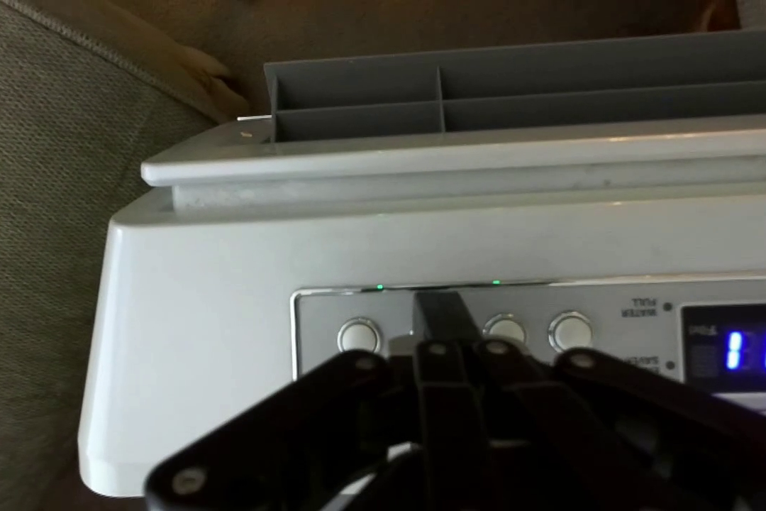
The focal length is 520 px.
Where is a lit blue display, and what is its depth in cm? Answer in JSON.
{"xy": [752, 348], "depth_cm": 17.5}
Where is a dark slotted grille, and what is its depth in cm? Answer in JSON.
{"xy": [528, 89], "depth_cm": 24.1}
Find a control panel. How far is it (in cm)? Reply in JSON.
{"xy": [606, 298], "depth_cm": 17.9}
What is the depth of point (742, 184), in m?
0.18
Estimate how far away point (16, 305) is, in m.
0.35
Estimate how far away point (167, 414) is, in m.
0.20
